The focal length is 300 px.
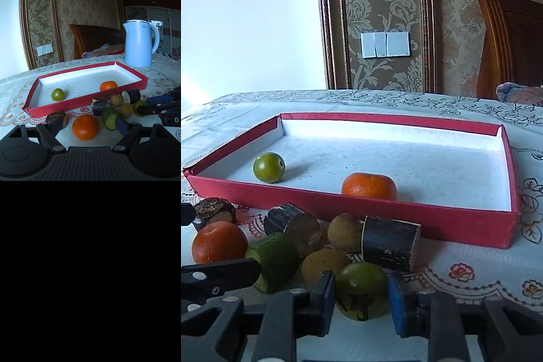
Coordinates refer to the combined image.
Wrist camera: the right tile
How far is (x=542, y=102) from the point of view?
3.008 feet

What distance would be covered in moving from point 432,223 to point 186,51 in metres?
1.049

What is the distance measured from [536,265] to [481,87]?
1170 mm

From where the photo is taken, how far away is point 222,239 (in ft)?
0.660

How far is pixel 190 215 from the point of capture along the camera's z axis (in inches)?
8.46

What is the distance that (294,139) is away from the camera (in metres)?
0.436

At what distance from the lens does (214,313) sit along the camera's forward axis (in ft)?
0.246

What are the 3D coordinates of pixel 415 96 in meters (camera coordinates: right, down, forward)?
(0.115, -0.184, 0.639)

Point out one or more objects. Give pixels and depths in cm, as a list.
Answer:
- green round fruit [362, 285]: 12.9 cm

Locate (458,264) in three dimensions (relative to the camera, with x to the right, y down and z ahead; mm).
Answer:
(69, 58, 204)

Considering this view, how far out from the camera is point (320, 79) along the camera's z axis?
103.0 cm

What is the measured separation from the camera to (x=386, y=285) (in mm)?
131

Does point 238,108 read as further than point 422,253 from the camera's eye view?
Yes

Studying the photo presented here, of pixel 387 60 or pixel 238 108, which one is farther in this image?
pixel 387 60

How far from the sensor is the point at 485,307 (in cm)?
7.9

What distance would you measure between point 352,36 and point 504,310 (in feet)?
3.398

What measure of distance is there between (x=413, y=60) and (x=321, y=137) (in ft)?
2.555

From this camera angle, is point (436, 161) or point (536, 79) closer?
point (436, 161)
